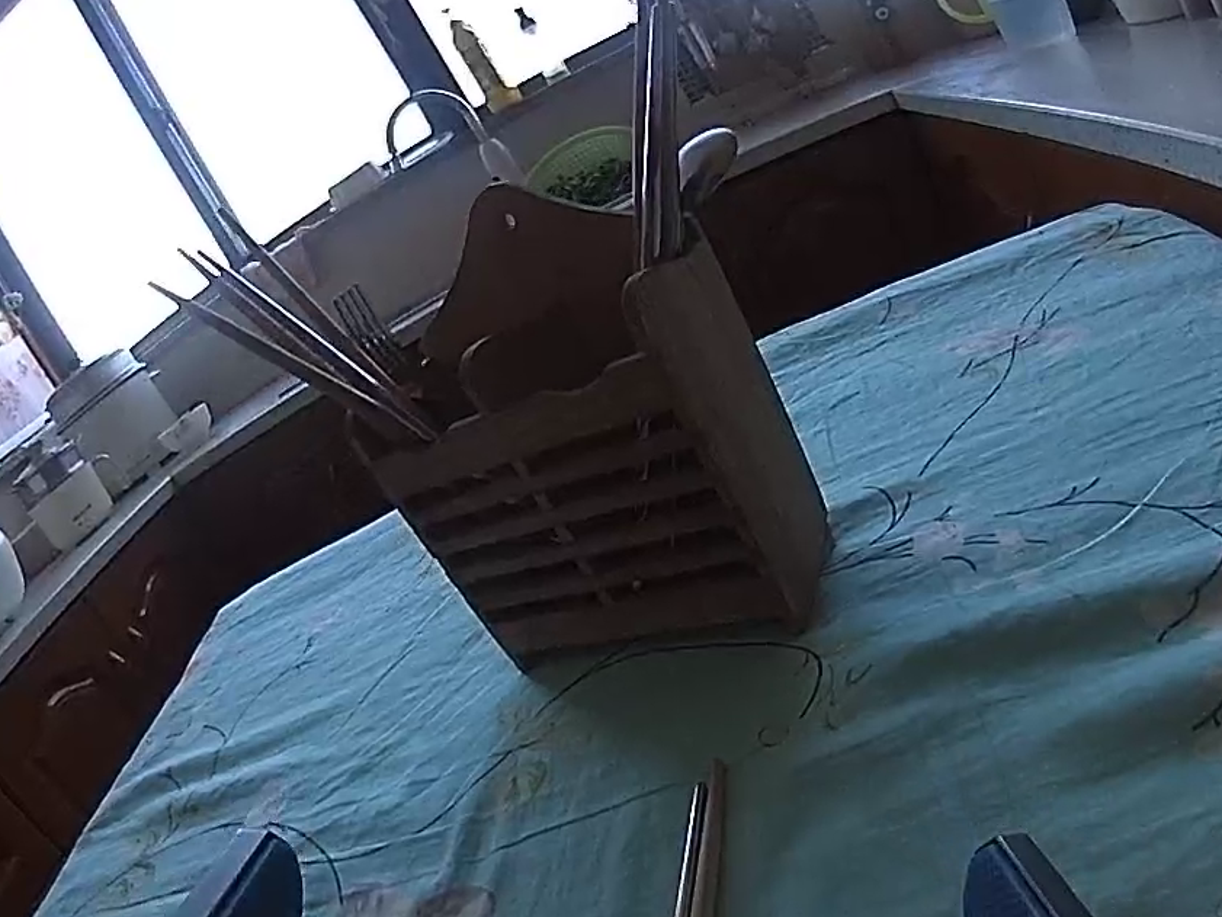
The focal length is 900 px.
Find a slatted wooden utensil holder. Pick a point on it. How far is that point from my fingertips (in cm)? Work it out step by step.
Where the fingertips would meet: at (631, 835), depth ~ 12.9 cm
Slatted wooden utensil holder: at (626, 489), depth ~ 28.7 cm
Ahead = object depth - fingertip depth = 28.7 - 12.9 = 15.8 cm
Right of the fingertips ~ 0.0 cm
Down from the fingertips ~ -6.9 cm
Distance = sqrt(ahead**2 + right**2 + down**2) = sqrt(15.8**2 + 0.0**2 + (-6.9)**2) = 17.2 cm
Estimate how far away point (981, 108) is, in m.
0.706
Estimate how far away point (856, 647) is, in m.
0.273
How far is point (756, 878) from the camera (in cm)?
22.1
